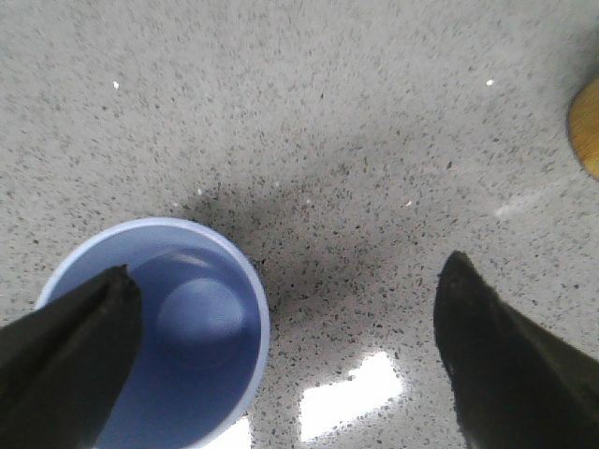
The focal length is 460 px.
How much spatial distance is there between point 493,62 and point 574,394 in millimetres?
278

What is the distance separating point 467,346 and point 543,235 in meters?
0.213

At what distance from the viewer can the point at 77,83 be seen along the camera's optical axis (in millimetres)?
286

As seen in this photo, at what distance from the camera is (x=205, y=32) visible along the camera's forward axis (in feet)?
0.978

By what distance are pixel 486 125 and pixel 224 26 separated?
179 millimetres

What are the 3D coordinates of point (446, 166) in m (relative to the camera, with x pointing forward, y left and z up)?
(0.282, -0.090, 0.023)

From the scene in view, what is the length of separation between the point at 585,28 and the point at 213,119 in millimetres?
254

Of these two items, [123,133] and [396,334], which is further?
[123,133]

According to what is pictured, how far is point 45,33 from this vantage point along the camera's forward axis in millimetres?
293

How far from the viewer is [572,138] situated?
0.937ft

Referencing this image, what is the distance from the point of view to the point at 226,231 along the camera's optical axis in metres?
0.268

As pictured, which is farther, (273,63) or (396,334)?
(273,63)

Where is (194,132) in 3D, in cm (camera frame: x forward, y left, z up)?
(28.2, 6.5, 4.4)

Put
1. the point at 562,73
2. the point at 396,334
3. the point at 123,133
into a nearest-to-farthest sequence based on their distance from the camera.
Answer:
the point at 396,334 < the point at 123,133 < the point at 562,73

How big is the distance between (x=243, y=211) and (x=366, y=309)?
90mm

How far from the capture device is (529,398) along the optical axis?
0.073 meters

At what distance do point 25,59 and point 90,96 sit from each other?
0.049 meters

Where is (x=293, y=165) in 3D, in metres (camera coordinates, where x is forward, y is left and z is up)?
(0.279, 0.004, 0.024)

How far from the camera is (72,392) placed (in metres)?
0.075

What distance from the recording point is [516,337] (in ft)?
0.253

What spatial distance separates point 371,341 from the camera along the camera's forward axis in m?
0.257

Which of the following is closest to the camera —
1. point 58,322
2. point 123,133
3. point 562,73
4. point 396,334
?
point 58,322
